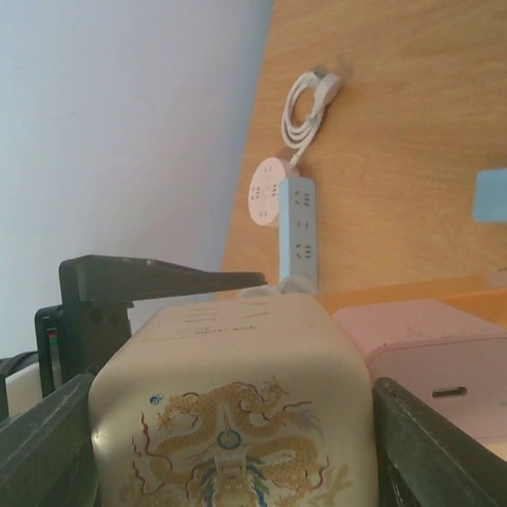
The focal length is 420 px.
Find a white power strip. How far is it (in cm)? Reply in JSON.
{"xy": [298, 252], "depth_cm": 52.6}
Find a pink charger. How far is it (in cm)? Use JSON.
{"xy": [472, 369], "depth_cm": 9.4}
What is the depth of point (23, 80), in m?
0.623
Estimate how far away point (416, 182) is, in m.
0.413
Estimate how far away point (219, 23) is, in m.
0.728
